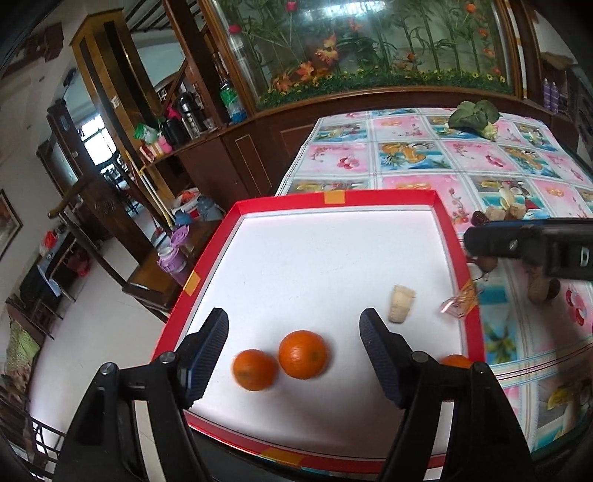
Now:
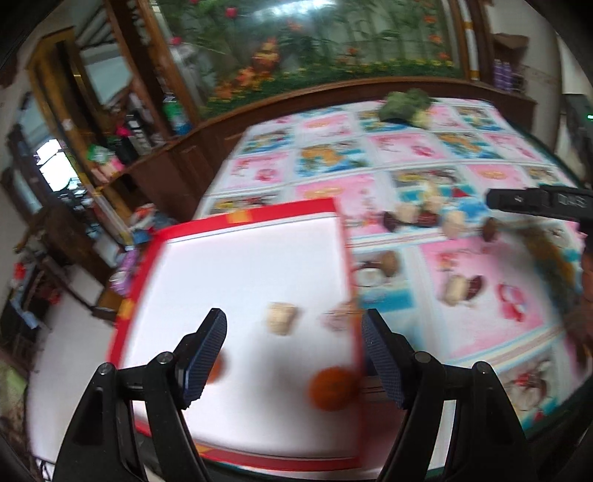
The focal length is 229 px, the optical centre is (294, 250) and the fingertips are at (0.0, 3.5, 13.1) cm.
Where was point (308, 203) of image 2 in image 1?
[411, 192]
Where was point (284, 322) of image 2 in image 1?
[405, 307]
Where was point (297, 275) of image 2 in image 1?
[406, 262]
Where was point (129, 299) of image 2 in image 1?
[194, 273]
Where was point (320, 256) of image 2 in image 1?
[426, 245]
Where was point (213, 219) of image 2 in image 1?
[303, 197]
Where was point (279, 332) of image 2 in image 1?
[397, 318]
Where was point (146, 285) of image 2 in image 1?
[219, 259]
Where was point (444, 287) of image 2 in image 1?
[529, 287]
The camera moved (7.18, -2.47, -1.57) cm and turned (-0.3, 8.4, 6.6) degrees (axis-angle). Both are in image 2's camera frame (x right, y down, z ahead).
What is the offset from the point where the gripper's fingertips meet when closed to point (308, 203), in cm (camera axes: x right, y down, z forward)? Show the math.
Match in image 1: (411, 192)
Lens distortion: too large to triangulate
Depth by eye ~ 26.6 cm
Right of the camera ~ 1.7 cm
Down from the camera ~ -5.6 cm
From the fingertips = (right, down, depth) - fingertips = (1.7, -5.6, 26.6) - (0.0, 3.5, 13.1) = (1.7, -9.1, 13.5) cm
Is that point where the fingertips would close? no
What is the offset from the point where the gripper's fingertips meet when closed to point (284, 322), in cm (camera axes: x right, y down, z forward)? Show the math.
Match in image 1: (405, 307)
Lens distortion: too large to triangulate
Depth by eye ~ 17.7 cm
Right of the camera = (x - centre x) * depth / focal length = (284 - 294) * 17.7 / 229 = -0.8 cm
Down from the camera = (y - centre y) * depth / focal length = (322 - 250) * 17.7 / 229 = 5.6 cm
From the fingertips = (right, down, depth) - fingertips = (-0.8, 5.6, 17.7) - (0.0, 3.5, 13.1) = (-0.8, 2.1, 4.6) cm
Is that point where the fingertips would close? no
